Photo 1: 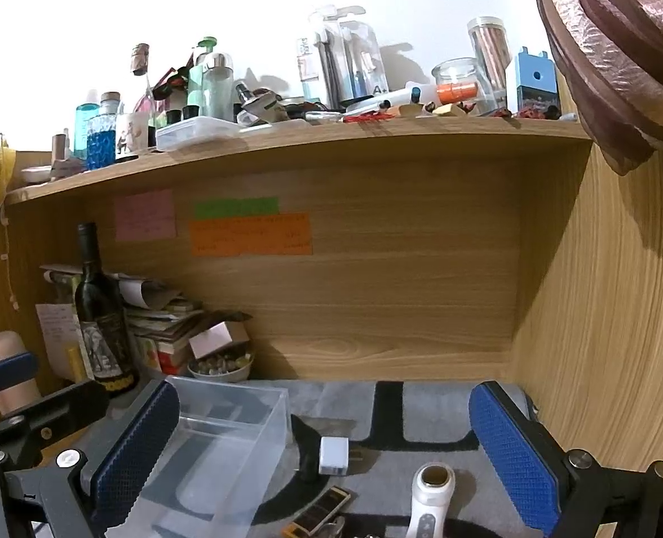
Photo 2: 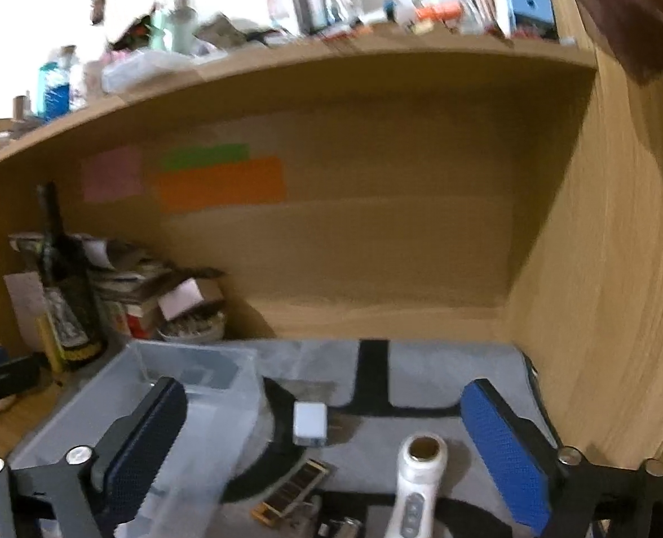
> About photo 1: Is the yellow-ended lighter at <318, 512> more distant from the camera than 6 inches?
yes
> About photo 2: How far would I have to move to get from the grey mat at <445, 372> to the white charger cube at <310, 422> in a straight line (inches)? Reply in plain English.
Around 7.1 inches.
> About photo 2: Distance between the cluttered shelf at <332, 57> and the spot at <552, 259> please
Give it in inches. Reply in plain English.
Around 11.3 inches.
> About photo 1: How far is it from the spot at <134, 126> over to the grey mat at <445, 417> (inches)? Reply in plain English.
Looks like 20.9 inches.
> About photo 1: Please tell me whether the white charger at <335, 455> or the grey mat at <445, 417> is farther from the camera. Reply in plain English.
That's the grey mat.
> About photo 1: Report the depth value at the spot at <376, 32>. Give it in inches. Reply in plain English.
Maybe 17.9 inches.
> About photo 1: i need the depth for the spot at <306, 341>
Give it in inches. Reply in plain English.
Its depth is about 21.8 inches.
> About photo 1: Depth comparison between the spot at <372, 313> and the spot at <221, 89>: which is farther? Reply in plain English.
The spot at <372, 313> is the more distant one.
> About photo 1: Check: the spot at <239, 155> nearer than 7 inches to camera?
no
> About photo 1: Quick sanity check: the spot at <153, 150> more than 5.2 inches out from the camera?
yes
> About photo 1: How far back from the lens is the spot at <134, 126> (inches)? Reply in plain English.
The camera is 13.4 inches from the spot at <134, 126>.
